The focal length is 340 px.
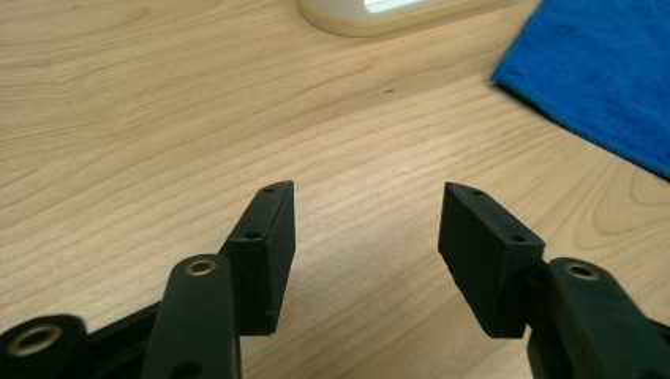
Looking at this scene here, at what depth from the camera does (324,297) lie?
0.12 m

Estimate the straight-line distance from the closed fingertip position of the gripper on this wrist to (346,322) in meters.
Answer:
0.04

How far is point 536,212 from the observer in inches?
5.79

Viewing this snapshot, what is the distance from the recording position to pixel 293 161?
148 millimetres

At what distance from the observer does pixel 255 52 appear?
0.604ft

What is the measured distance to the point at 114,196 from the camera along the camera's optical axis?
0.13 meters

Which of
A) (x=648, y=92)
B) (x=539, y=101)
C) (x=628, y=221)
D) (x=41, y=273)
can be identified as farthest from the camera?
(x=648, y=92)

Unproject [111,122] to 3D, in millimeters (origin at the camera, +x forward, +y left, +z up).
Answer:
(148, 97, 29)

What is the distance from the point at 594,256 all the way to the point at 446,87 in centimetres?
10.6

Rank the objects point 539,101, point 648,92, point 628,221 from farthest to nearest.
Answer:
point 648,92
point 539,101
point 628,221

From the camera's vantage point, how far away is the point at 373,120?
16.6 centimetres

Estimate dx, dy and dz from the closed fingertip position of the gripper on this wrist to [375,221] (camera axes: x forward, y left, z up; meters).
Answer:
(0.023, -0.006, -0.005)

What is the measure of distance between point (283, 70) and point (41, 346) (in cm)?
15.4

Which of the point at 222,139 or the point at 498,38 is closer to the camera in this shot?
the point at 222,139

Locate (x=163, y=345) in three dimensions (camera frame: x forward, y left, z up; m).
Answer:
(0.052, 0.026, -0.024)

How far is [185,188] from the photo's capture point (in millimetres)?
135

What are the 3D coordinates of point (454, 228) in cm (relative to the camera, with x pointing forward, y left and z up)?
(9.3, -3.2, -1.0)

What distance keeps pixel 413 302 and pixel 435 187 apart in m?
0.05

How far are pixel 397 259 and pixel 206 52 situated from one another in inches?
5.65

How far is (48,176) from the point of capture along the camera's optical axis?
13.1cm

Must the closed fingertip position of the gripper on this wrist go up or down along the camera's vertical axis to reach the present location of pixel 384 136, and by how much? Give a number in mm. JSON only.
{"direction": "up", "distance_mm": 33}

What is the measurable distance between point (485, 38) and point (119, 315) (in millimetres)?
239

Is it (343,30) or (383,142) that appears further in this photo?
(343,30)

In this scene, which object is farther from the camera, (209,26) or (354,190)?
(209,26)

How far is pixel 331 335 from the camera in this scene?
11.2 cm

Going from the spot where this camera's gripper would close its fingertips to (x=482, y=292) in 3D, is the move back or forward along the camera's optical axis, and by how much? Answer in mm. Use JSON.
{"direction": "back", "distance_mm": 35}

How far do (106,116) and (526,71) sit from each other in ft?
0.72
